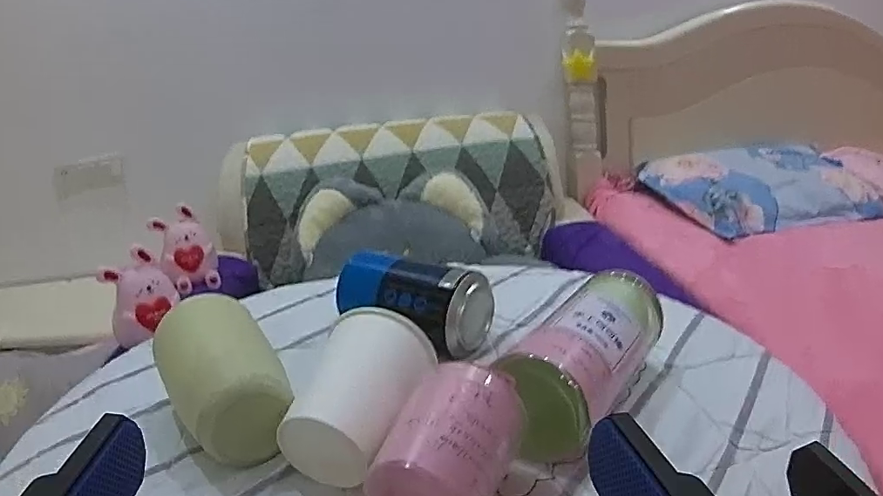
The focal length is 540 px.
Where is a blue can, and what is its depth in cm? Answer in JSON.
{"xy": [419, 295], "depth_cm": 37.6}
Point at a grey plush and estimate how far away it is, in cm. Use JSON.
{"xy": [402, 221], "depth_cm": 98.9}
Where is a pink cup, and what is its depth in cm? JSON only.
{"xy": [450, 461], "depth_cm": 21.2}
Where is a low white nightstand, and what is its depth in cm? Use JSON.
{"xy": [18, 313], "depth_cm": 123.9}
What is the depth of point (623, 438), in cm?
9.5
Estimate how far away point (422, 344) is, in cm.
30.8
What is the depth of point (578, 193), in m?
1.23
